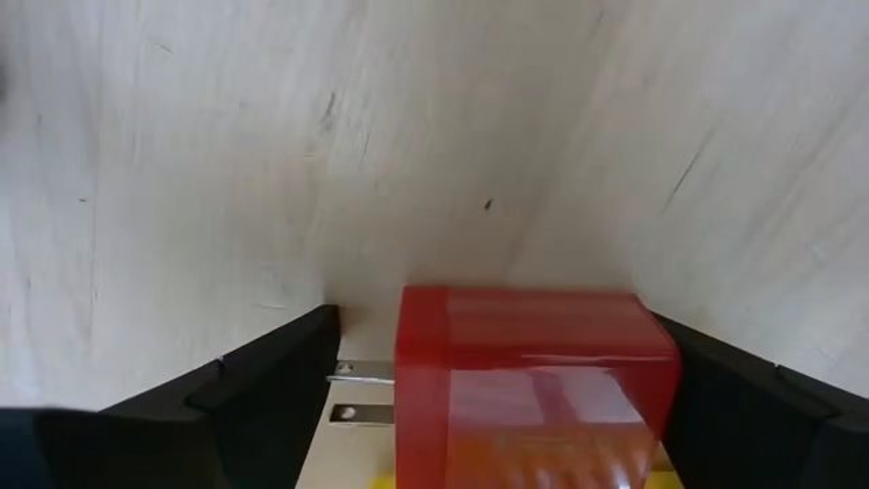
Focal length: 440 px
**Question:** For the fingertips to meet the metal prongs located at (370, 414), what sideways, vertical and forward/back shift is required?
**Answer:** Left by 27 mm, down by 22 mm, back by 6 mm.

